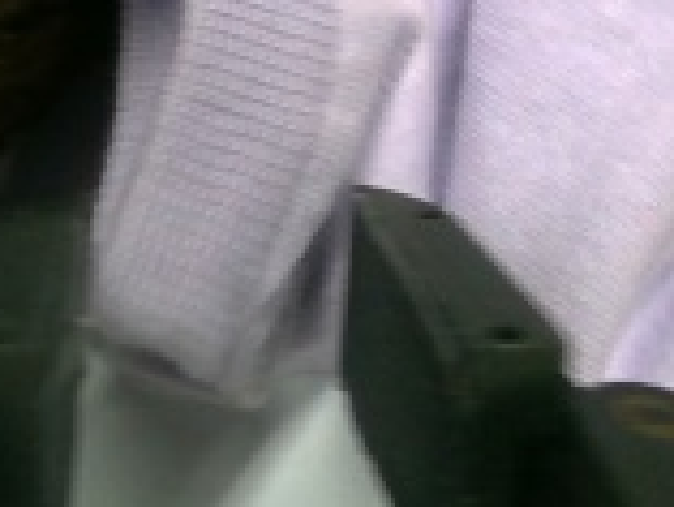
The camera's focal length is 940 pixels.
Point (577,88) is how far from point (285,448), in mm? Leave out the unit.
55
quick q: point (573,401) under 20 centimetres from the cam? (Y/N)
Y
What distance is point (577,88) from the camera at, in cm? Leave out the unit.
10.5
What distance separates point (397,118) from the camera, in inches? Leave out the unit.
4.0
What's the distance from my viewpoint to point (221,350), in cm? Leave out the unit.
9.2
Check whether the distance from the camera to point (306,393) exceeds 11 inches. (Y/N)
N
